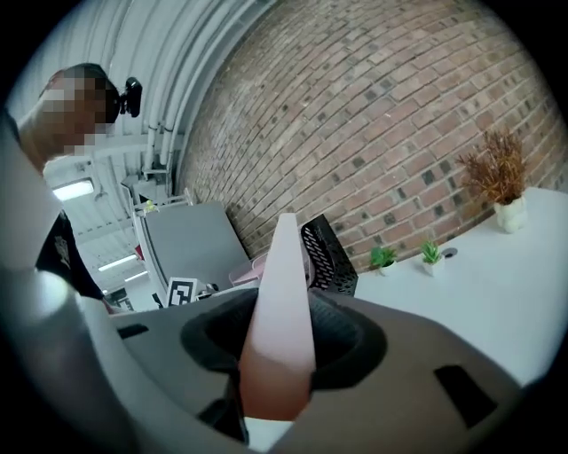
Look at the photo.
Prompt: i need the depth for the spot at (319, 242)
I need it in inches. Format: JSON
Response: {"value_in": 21.9}

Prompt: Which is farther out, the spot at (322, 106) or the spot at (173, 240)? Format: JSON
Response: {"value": "spot at (173, 240)"}

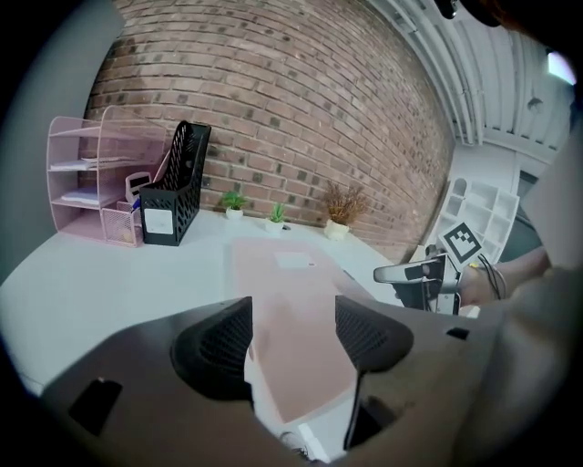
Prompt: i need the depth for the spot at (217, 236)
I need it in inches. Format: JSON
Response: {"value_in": 13.9}

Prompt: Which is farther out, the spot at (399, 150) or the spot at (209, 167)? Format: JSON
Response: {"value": "spot at (399, 150)"}

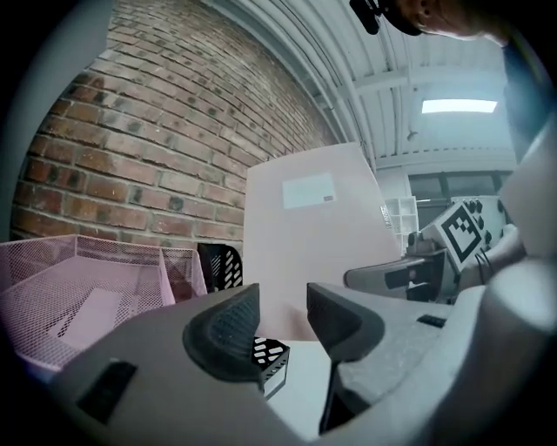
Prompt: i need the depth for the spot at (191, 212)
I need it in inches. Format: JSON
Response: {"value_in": 12.9}

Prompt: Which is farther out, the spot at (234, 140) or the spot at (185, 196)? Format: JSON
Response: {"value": "spot at (234, 140)"}

